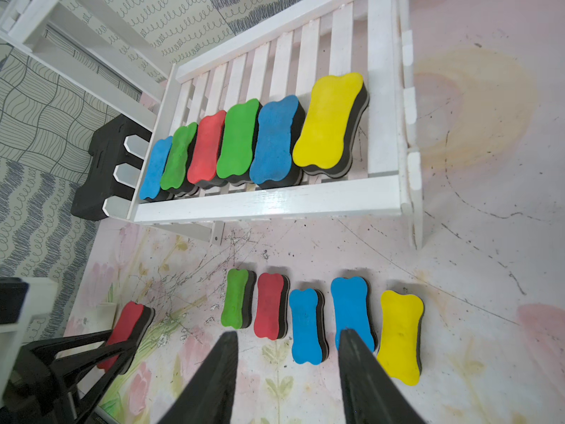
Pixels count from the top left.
Relative to the gripper, the yellow eraser at column 403, row 306 is on the right.
Distance from the claw tips to the blue eraser at column 349, row 290 is estimated at 17 cm.
Measured from the camera, the yellow eraser at column 403, row 306 is 22 cm away.
